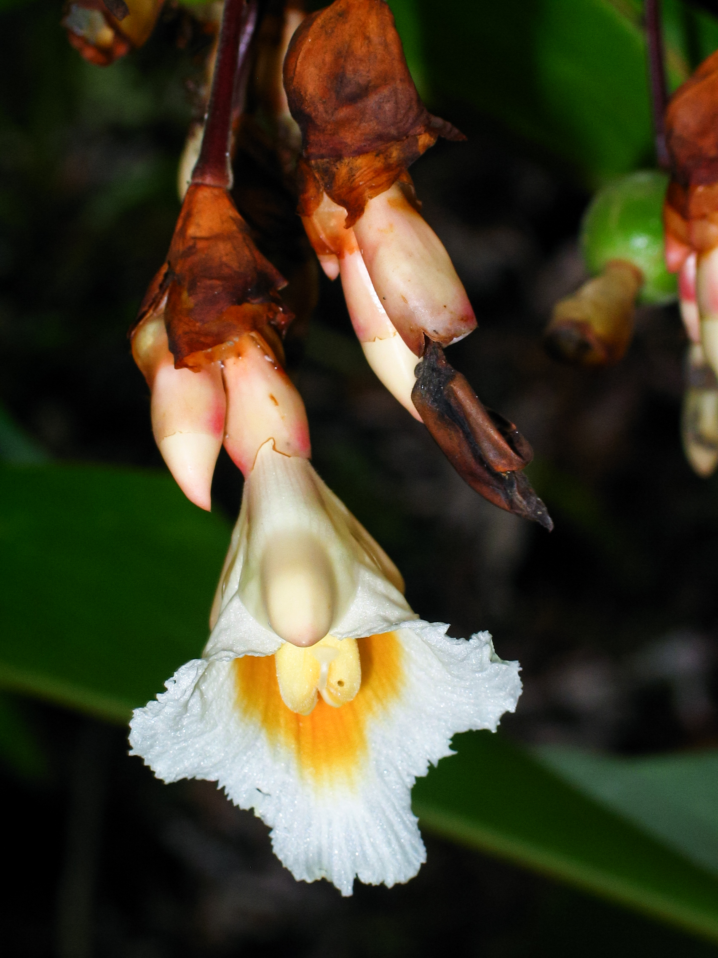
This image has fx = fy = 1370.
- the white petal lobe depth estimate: 14.0 centimetres.
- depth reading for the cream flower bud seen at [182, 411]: 12.8 centimetres.
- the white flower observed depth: 13.8 centimetres.
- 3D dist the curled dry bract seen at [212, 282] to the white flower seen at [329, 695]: 4.3 centimetres.
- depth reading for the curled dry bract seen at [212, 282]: 12.3 centimetres.
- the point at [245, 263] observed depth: 12.4 centimetres.
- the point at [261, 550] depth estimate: 12.9 centimetres.
